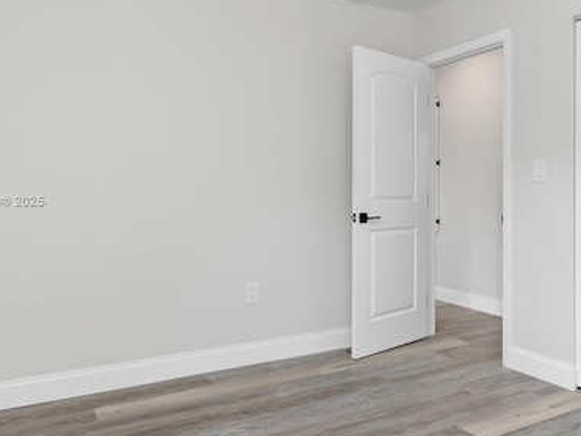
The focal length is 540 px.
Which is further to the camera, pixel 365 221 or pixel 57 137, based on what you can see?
pixel 365 221

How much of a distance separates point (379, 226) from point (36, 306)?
2.08 m

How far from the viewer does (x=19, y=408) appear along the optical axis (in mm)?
2903

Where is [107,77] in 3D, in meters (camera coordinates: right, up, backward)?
(-1.01, 0.78, -3.08)

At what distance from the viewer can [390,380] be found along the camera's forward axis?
123 inches

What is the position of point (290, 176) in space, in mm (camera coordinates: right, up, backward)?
(9, 282, -3627)

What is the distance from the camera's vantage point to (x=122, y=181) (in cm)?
314

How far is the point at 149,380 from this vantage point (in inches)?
127

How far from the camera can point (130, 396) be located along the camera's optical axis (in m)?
3.04

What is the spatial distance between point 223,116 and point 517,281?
2.09 metres

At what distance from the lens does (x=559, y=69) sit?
2.89 meters

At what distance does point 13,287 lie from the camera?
2.92 metres

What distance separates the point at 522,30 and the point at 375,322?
2.09m

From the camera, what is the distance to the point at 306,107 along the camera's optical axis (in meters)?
3.65

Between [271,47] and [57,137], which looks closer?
[57,137]

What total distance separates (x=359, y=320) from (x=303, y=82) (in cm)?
165

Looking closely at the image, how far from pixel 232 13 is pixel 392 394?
2475 mm

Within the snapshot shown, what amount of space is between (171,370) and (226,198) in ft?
3.52

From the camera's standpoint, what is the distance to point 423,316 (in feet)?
12.9

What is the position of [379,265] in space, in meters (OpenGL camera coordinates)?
(0.62, -0.33, -3.65)

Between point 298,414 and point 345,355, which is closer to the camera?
point 298,414
